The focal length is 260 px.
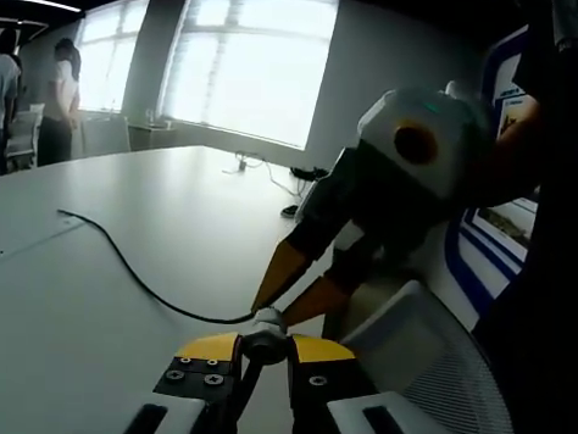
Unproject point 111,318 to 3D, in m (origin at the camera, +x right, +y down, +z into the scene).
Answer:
(-0.249, 0.146, 0.281)

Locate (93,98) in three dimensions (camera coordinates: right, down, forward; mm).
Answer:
(-2890, -1833, 2740)

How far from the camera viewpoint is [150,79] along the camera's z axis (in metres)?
2.455

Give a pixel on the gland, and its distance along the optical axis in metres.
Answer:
(262, 338), 0.103 metres

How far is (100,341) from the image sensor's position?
23.9 cm

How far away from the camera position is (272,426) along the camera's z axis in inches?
8.64

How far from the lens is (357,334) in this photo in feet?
1.165

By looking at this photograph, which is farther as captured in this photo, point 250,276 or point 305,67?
point 305,67

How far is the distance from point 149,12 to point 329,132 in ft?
9.415

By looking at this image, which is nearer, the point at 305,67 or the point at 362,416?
the point at 362,416

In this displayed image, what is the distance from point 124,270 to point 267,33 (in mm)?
2609

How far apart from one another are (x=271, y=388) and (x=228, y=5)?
3.199 metres

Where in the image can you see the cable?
(132, 272)

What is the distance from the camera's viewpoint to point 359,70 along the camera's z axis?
6.518 ft

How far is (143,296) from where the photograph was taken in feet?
1.149

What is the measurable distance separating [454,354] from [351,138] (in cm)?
217.2

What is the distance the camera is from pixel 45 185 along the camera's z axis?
568 mm

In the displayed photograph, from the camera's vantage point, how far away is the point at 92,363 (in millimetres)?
203

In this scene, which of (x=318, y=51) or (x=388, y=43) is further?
(x=318, y=51)
